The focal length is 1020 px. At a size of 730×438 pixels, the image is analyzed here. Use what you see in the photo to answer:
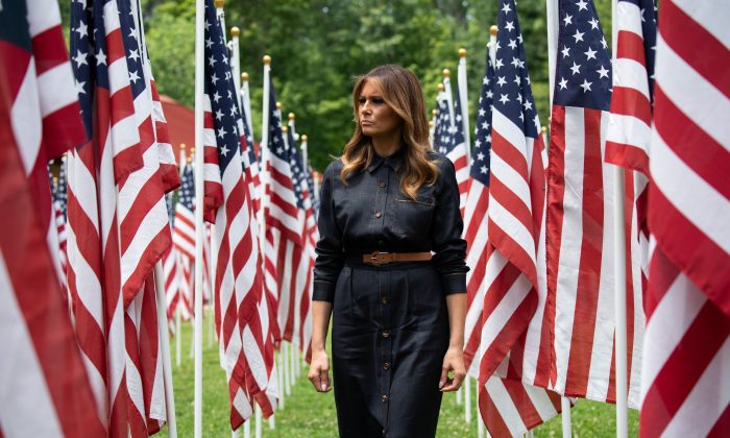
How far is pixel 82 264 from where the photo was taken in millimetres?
5125

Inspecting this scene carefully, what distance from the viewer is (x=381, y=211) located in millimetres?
4906

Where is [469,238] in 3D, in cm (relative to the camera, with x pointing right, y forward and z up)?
(95, 923, -17)

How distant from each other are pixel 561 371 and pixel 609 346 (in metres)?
0.34

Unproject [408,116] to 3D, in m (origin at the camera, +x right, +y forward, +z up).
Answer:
(0.21, 4.96, 0.50)

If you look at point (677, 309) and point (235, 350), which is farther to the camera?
point (235, 350)

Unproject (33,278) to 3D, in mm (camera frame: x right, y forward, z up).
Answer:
(-875, 2697, -159)

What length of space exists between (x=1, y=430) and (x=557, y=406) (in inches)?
216

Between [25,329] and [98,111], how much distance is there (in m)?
2.79

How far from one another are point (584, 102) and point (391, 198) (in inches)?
73.0

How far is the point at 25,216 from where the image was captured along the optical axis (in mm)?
2660

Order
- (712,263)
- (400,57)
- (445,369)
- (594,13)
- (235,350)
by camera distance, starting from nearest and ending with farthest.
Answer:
(712,263)
(445,369)
(594,13)
(235,350)
(400,57)

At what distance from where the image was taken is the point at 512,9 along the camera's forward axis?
722cm

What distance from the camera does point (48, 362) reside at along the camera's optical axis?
2674 millimetres

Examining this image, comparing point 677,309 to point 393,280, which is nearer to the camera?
point 677,309

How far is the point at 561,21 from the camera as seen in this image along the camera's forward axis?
6082 mm

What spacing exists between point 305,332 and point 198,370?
6.17m

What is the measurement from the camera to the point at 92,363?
5039mm

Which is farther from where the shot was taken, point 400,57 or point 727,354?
point 400,57

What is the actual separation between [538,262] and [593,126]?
135 centimetres

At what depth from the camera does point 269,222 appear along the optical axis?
11.9 metres

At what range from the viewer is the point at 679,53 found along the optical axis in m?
3.81

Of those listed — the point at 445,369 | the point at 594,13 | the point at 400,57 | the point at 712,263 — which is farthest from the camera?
the point at 400,57
